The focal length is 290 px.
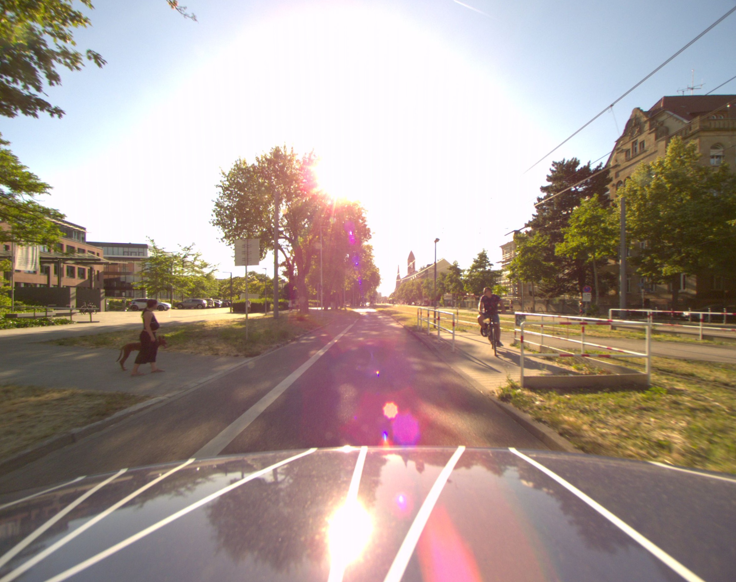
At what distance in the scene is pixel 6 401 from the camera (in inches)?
181

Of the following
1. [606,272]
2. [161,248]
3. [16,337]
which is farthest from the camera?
[161,248]

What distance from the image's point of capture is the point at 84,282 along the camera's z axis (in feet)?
185

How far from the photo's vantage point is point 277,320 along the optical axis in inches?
889

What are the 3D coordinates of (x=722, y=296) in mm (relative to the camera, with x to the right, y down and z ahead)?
(35121, 584, 29033)

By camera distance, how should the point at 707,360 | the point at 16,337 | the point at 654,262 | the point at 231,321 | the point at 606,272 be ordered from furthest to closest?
the point at 606,272 → the point at 654,262 → the point at 231,321 → the point at 16,337 → the point at 707,360

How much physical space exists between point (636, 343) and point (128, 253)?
338ft

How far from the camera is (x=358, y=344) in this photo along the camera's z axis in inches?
448

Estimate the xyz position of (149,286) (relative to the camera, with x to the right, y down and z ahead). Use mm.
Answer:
(-35290, -667, 46043)

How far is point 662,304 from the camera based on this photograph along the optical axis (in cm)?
2897

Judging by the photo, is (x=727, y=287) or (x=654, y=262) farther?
(x=727, y=287)

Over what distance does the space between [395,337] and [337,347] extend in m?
3.40

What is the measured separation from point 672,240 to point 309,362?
2943 centimetres

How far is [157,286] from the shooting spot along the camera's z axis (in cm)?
4124

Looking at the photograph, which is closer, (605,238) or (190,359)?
(190,359)

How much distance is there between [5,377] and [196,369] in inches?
141

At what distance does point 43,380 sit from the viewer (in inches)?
232

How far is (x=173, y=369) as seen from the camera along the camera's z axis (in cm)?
716

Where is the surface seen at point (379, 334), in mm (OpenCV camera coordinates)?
(564, 2232, 14510)

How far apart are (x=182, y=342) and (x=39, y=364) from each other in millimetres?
4052

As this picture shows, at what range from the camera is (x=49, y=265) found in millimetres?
28793

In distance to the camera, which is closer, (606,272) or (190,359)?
(190,359)

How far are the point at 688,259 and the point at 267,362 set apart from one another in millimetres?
31145
